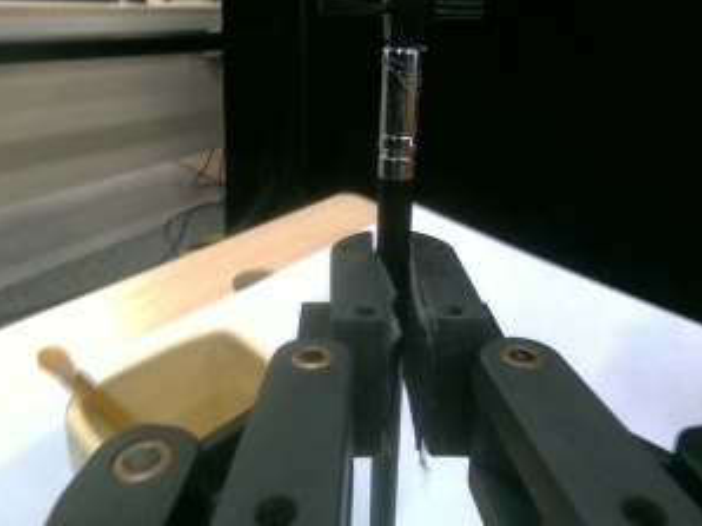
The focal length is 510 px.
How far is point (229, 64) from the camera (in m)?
1.27
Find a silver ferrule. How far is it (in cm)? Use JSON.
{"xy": [399, 64], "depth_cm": 8.8}
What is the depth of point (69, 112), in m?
1.35
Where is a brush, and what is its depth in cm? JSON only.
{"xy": [57, 364], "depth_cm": 18.0}
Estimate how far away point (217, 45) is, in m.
1.19
